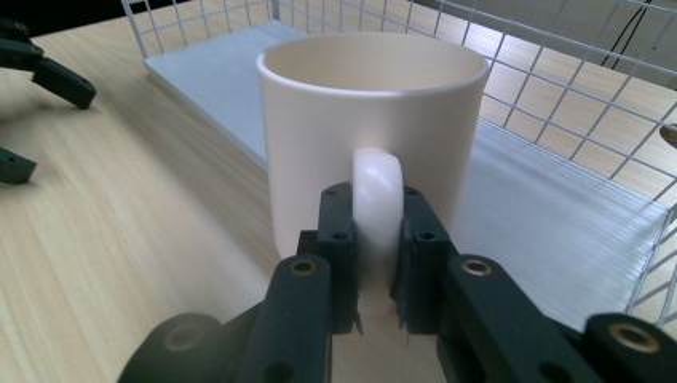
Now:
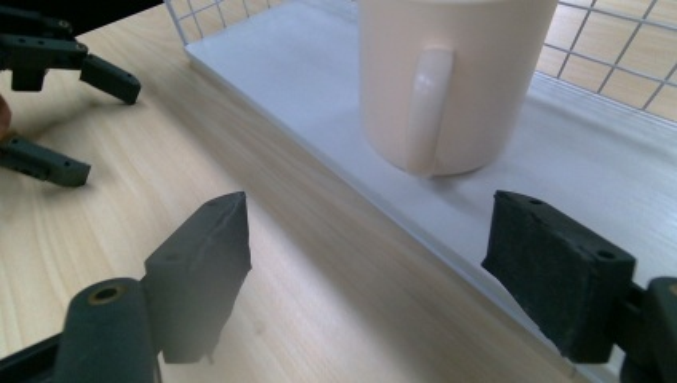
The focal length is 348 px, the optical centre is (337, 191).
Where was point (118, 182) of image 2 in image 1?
[65, 182]
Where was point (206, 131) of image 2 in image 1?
[159, 139]
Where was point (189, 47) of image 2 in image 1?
[148, 60]
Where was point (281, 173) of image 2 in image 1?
[229, 180]
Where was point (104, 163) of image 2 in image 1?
[50, 163]
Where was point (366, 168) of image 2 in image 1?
hidden
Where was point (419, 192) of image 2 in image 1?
hidden
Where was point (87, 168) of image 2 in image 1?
[32, 165]
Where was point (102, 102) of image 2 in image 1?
[53, 105]
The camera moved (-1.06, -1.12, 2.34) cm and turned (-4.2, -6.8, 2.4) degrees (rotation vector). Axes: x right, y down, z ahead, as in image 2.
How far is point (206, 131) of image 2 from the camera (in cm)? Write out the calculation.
In image 1: (159, 139)
Lens distortion: small
With the camera's turn undone = (159, 139) rotated by (4.2, 6.8, -2.4) degrees = (204, 122)
Disparity in y = 122 - 131 = -9 px, too small to triangulate
Depth by eye ~ 25.3 cm
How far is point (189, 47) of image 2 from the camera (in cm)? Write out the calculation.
In image 1: (148, 60)
Lens distortion: small
With the camera's turn undone = (148, 60) rotated by (4.2, 6.8, -2.4) degrees = (188, 45)
Disparity in y = 45 - 47 = -2 px, too small to triangulate
Depth by eye ~ 30.7 cm
